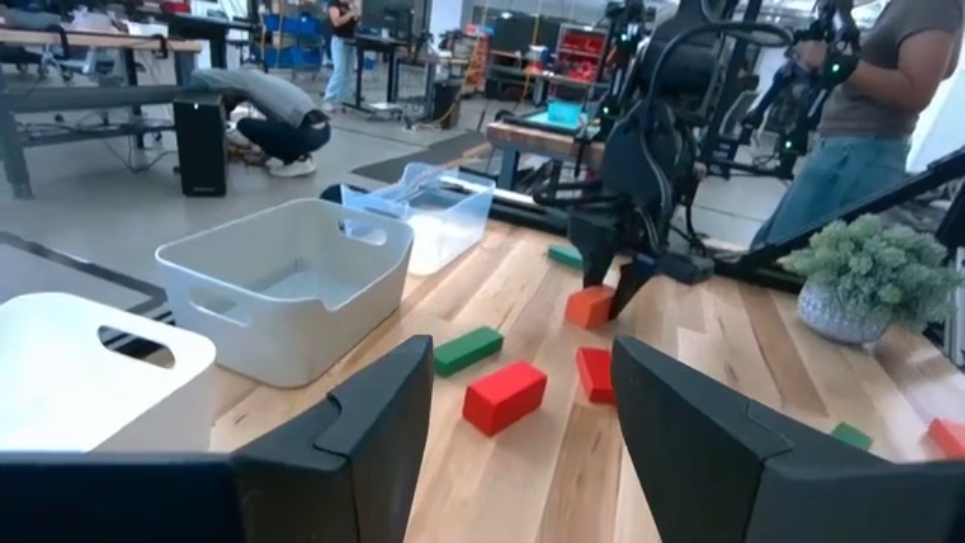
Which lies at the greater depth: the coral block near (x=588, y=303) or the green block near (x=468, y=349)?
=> The coral block.
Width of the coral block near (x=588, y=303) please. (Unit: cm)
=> Approximately 4.5 centimetres.
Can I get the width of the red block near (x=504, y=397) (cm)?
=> Approximately 3.8 centimetres.
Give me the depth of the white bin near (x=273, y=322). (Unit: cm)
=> Approximately 33.3 centimetres.
